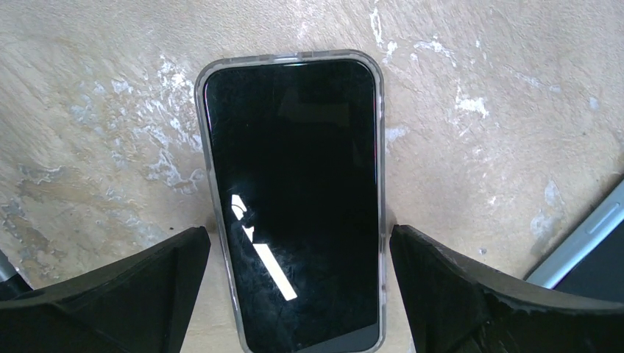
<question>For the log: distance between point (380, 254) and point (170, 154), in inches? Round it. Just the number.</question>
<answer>4</answer>
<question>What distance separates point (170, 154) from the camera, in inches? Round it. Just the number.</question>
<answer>6</answer>
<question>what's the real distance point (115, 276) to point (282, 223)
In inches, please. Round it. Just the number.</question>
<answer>3</answer>
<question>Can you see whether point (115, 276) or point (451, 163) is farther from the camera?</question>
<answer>point (451, 163)</answer>
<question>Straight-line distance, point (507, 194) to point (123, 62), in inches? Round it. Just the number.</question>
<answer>7</answer>
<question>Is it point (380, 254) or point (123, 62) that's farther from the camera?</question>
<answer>point (380, 254)</answer>
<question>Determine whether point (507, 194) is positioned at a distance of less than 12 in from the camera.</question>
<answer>yes</answer>
